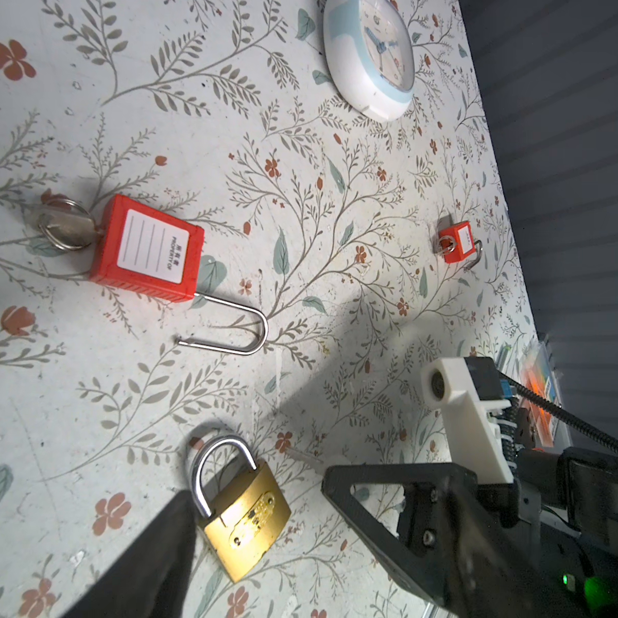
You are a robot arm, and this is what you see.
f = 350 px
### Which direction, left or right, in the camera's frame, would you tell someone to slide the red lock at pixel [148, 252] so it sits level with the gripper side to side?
right

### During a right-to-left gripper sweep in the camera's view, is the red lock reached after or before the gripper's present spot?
after

